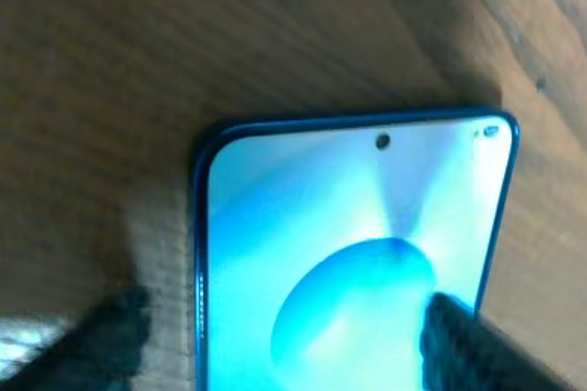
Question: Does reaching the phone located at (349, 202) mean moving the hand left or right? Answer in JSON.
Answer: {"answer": "right"}

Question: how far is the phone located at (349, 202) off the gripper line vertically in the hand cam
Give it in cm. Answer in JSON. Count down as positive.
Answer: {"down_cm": -1.7}

